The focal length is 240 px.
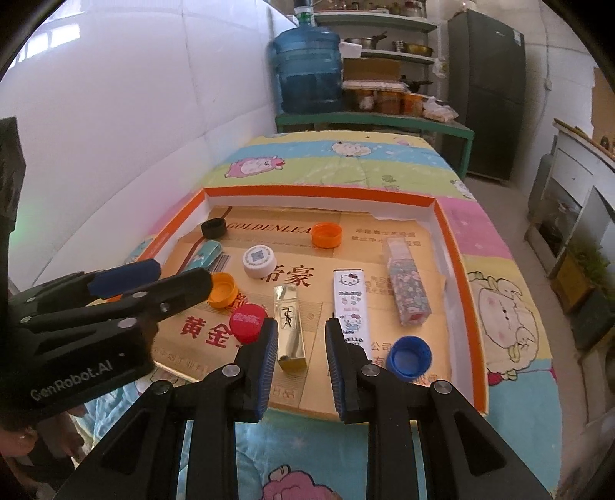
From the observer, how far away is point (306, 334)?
0.17 meters

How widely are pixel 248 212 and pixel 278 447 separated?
0.851ft

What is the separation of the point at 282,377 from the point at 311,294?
71mm

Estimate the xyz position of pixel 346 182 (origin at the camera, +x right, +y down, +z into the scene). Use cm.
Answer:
(6.4, -12.2, 34.0)

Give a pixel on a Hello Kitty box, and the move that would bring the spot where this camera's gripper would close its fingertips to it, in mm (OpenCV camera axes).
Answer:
[350, 300], offset (33, -9, 41)

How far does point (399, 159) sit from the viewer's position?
410 mm

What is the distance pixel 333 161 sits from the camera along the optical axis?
406 millimetres

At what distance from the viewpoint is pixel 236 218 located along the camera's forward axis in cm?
28.6

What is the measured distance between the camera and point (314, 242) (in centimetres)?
23.2

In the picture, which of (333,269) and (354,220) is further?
(354,220)

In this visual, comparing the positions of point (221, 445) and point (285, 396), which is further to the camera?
point (285, 396)

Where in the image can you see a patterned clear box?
(408, 285)

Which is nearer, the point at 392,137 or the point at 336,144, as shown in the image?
the point at 336,144

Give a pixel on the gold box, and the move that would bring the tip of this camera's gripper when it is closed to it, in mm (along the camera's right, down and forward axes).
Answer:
(290, 327), offset (-9, 6, 23)

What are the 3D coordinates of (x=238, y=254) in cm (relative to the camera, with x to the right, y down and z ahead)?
(-6.5, -0.9, 23.1)

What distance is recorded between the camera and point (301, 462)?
10.3 centimetres

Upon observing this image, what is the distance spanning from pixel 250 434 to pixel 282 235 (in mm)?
191

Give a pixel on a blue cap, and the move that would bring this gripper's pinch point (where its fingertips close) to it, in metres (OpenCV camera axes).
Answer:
(408, 356), offset (0.071, 0.027, 0.014)

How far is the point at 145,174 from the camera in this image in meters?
0.29

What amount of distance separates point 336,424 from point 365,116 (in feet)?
3.06

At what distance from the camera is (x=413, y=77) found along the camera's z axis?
55.77 inches
